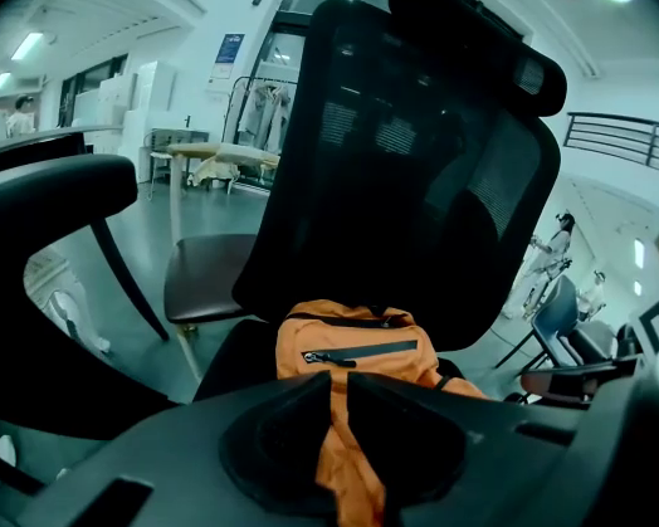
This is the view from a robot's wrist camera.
Which is more close to camera, the spot at pixel (320, 307) or the spot at pixel (286, 144)? the spot at pixel (286, 144)
Q: distance between the black office chair near (404, 170) and the spot at pixel (320, 307)? 0.224 m
Camera-to-spot at pixel (361, 106) range? 0.198 m
How much further away from here is the spot at pixel (481, 343) than the spot at pixel (308, 308)? 0.959 m
I need to know: is the black office chair near (404, 170) over 0.4 m from the camera? Yes or no? no
Give me the depth of the spot at pixel (350, 170). 0.220 m
Determine whether the spot at pixel (244, 183) is located at a distance greater than 3.3 m from the camera. Yes or no? no
